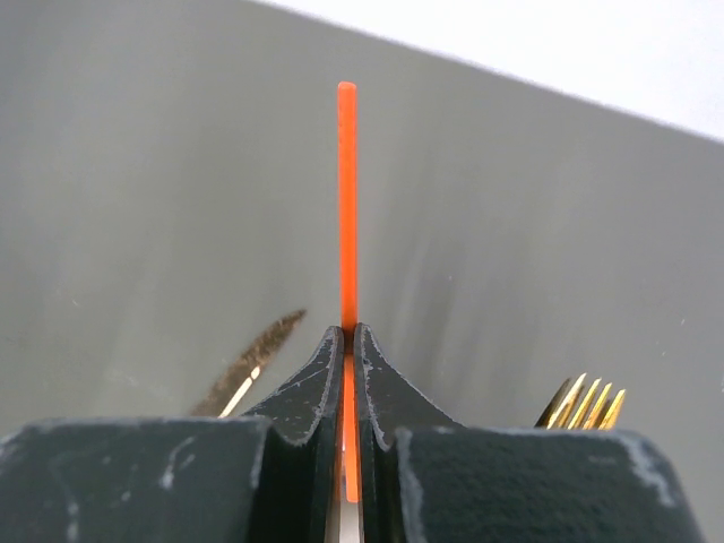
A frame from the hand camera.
> What distance separates the spot at pixel (97, 121) from the camera? Tell me briefly.
Estimated at 31.9 cm.
> What distance is the spot at pixel (24, 175) from the camera at? Tell me briefly.
31.2 cm, roughly.
> What's the camera's distance to the spot at pixel (25, 194)? Tell me briefly.
Looks like 31.0 cm.
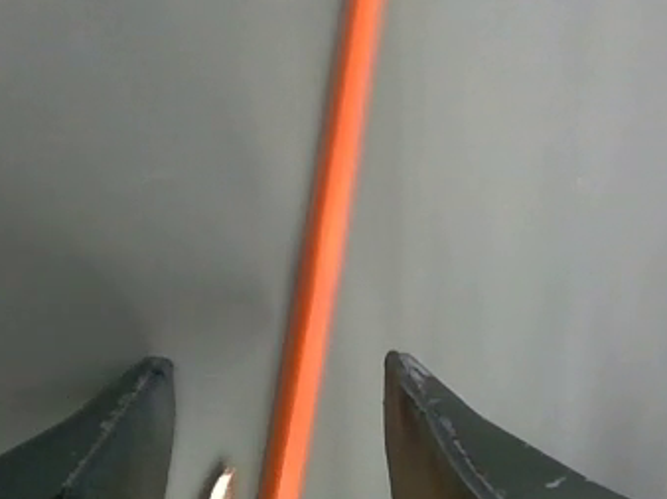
> What distance separates the spot at pixel (259, 219) from the camera? Tell me briefly.
Estimated at 15.2 cm.
> What distance is the spot at pixel (656, 239) from the camera at? Tell me briefly.
25.2 cm, roughly.
> What's the camera's distance to the spot at pixel (14, 137)? Tell me briefly.
Looks like 11.8 cm.
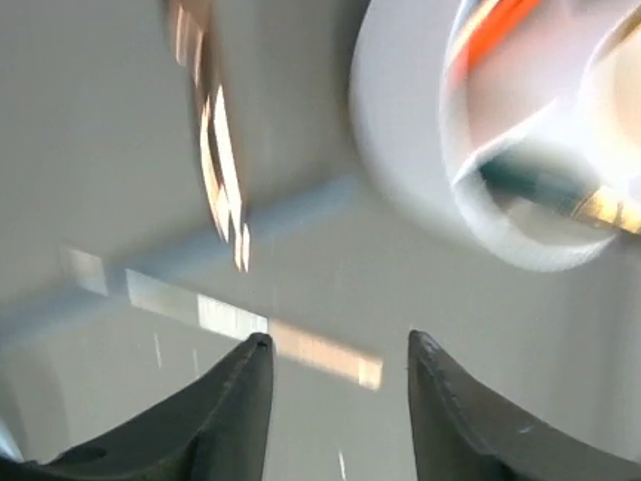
> What distance separates the spot at pixel (435, 198) from the camera? Tell me briefly.
Estimated at 24.0 cm.
> What distance is the spot at pixel (343, 30) from the camera at? Tell me briefly.
28.6 cm, roughly.
> What's the camera's distance to the spot at pixel (365, 177)? Tell me briefly.
Looks like 31.1 cm.
